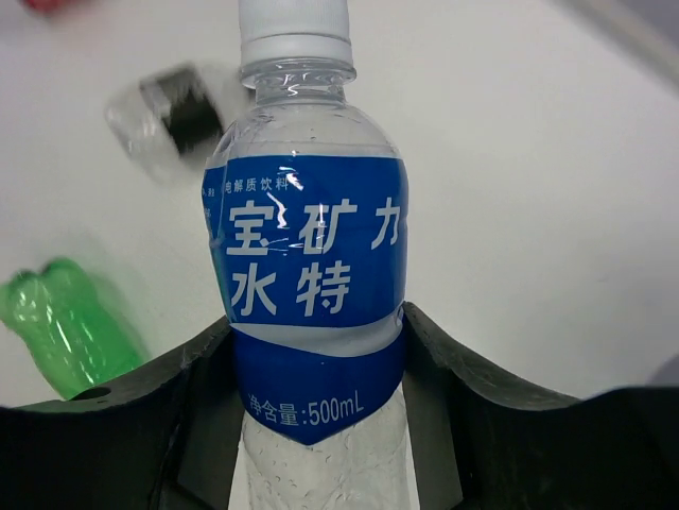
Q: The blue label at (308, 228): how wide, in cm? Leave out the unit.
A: 4.2
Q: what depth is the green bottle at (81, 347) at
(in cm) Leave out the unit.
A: 27.9
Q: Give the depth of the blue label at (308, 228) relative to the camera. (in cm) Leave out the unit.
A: 8.2
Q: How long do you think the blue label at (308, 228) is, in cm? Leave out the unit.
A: 6.3
